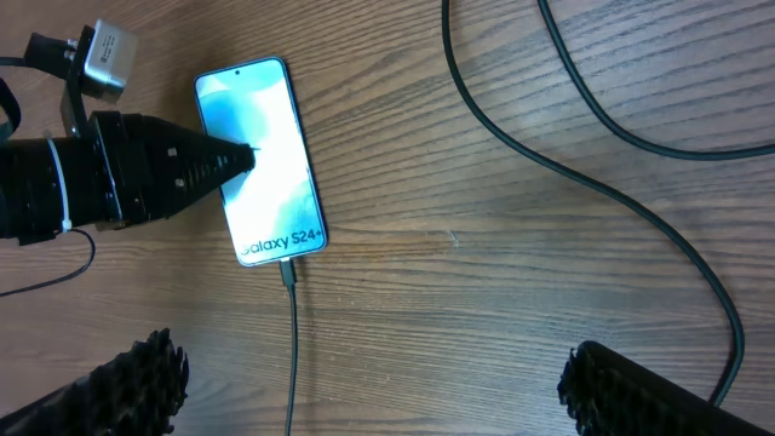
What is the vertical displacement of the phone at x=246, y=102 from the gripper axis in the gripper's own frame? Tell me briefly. Around 0.023 metres up, I think.
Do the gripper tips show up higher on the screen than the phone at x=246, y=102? No.
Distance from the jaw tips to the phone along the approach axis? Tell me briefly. 0.259 metres forward.
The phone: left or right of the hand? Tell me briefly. It's left for the phone.
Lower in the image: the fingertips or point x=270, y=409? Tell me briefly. In the image, point x=270, y=409 appears lower than the fingertips.
